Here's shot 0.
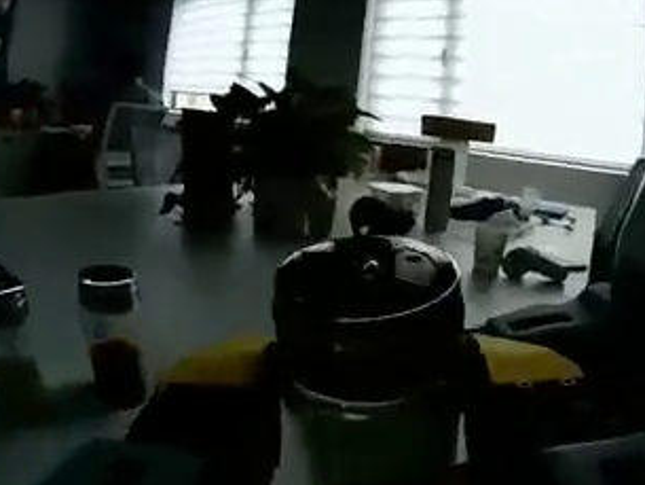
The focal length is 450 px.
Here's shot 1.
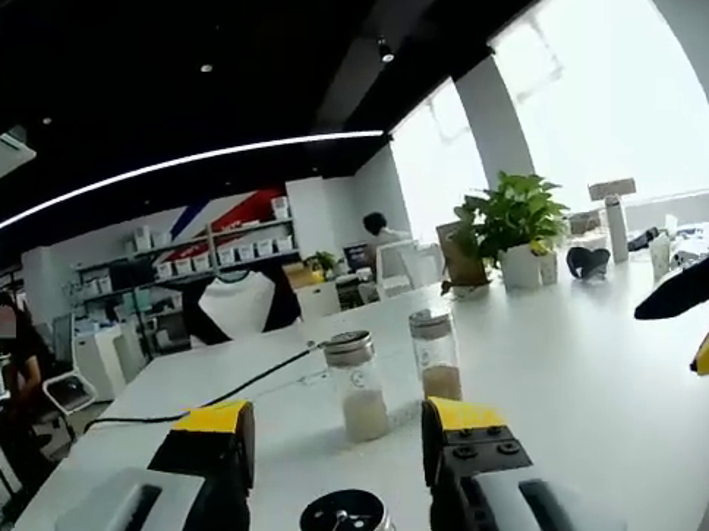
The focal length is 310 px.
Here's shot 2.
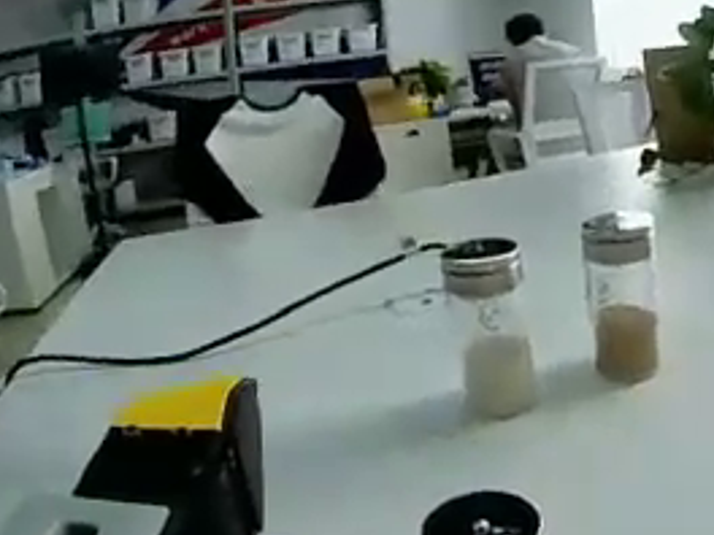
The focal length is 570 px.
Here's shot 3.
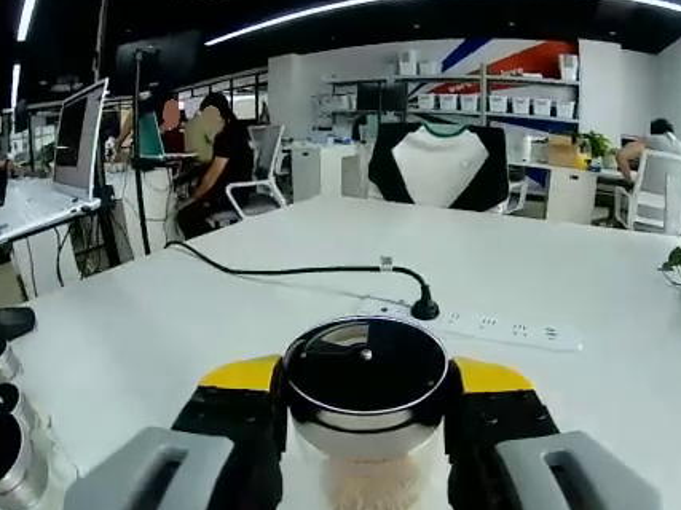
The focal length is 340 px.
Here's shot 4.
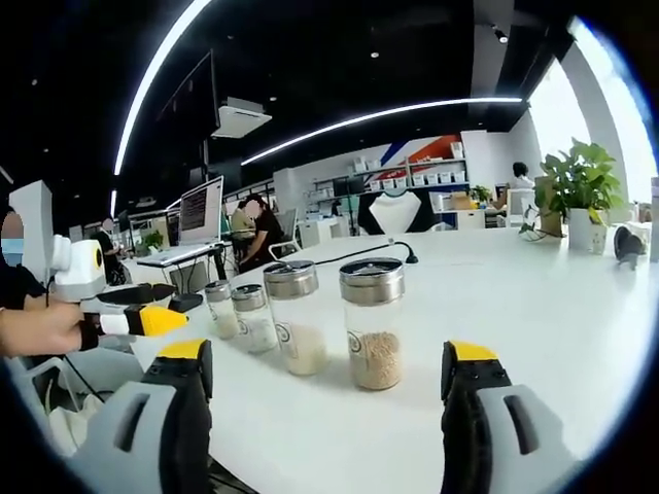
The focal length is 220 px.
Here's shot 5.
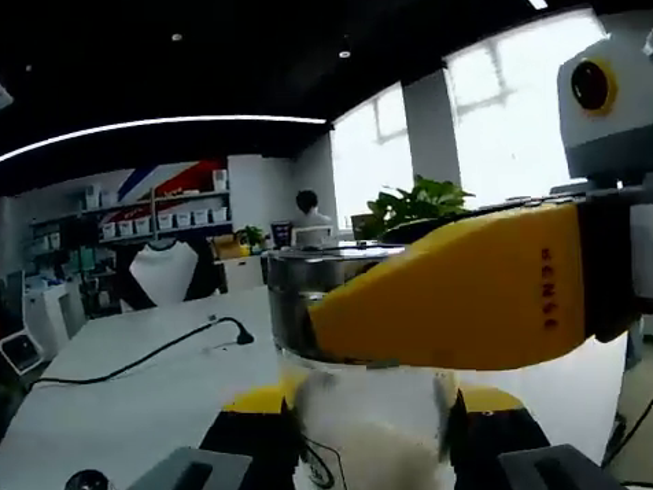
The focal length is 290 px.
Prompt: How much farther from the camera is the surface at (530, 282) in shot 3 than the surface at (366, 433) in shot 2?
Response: 0.073 m

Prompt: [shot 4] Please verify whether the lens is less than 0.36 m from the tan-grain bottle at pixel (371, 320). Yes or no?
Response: yes

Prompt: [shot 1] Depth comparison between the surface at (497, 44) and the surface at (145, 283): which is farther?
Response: the surface at (145, 283)

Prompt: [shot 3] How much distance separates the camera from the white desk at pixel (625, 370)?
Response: 0.255 m

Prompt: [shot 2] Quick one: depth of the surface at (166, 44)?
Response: 4.759 m

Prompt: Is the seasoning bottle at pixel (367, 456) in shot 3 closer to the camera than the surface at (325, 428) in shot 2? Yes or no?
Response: yes

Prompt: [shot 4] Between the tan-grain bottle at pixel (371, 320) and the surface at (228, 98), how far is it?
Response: 3.230 m

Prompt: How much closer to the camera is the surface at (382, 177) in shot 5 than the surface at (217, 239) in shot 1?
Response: 1.242 m

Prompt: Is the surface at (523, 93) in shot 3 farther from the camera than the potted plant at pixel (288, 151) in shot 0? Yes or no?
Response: yes

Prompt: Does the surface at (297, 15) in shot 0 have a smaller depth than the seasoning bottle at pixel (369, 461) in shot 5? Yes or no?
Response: no

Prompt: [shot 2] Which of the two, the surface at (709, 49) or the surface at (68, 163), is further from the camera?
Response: the surface at (68, 163)

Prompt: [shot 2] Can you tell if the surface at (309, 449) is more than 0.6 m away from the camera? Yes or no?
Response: no

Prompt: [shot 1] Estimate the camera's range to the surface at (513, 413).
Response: 0.281 m

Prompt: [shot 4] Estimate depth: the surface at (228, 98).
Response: 2.222 m

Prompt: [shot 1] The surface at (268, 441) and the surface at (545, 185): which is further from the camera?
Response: the surface at (545, 185)

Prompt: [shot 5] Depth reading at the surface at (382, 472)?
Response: 0.067 m

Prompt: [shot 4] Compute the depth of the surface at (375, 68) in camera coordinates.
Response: 2.219 m

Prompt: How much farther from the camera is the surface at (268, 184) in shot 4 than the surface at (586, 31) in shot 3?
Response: 2.840 m

